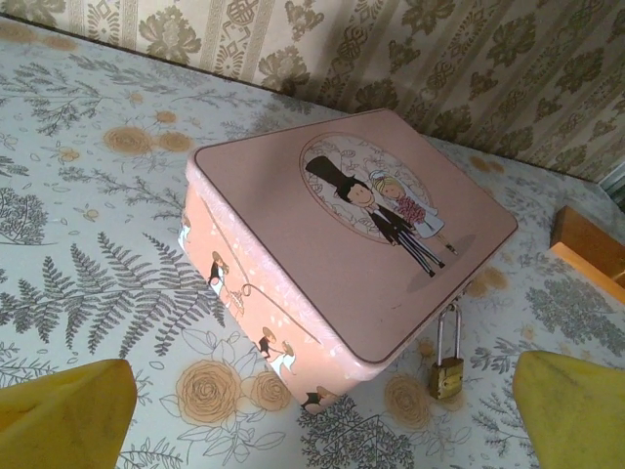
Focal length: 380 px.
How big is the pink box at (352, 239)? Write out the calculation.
Real size ~ 17.7 cm
Edge pixels: (270, 132), (421, 330)
Size in the image = sqrt((421 - 270)**2 + (330 - 132)**2) = 249 px
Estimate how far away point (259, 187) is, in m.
0.248
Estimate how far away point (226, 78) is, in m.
0.491
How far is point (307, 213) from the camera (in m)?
0.249
